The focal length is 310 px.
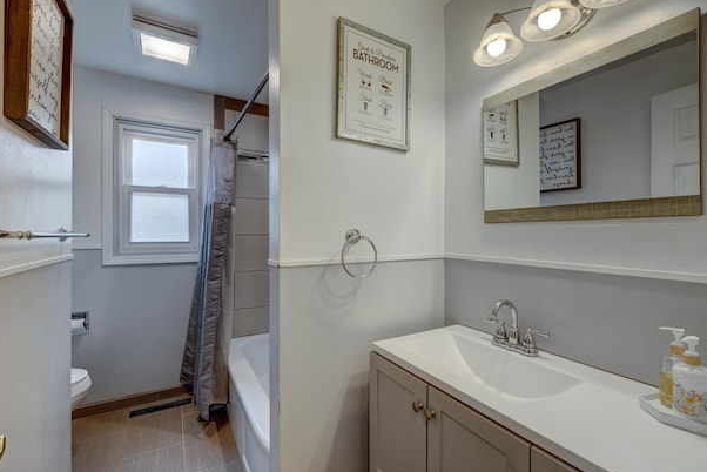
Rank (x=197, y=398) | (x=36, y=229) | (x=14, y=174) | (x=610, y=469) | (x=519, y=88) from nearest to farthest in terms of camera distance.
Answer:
(x=610, y=469) < (x=14, y=174) < (x=36, y=229) < (x=519, y=88) < (x=197, y=398)

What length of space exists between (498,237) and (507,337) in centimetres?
41

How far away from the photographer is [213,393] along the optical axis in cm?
211

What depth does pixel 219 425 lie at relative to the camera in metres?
2.11

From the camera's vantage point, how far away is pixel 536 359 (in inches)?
43.1

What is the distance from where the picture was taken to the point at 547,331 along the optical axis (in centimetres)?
115

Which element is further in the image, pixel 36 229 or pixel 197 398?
pixel 197 398

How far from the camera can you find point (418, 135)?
1.48 m

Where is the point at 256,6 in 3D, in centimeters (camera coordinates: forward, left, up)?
(163, 51, 121)

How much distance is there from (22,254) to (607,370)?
1.76 meters

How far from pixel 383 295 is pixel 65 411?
1389 millimetres

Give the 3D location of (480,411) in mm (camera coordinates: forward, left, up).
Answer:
(809, -334, -462)

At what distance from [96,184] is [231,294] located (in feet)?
4.14

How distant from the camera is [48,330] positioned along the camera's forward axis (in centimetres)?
101

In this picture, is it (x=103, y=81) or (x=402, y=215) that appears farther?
(x=103, y=81)

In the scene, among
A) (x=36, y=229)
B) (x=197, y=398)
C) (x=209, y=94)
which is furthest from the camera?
(x=209, y=94)

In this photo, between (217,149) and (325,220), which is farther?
(217,149)

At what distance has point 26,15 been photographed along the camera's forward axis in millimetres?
738

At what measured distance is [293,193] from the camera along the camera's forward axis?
1166 millimetres

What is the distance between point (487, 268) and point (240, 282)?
194 cm

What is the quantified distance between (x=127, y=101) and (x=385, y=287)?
2.40 metres

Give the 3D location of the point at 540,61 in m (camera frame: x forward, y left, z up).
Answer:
(1.19, -0.71, 0.67)

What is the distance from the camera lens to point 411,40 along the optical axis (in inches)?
57.3
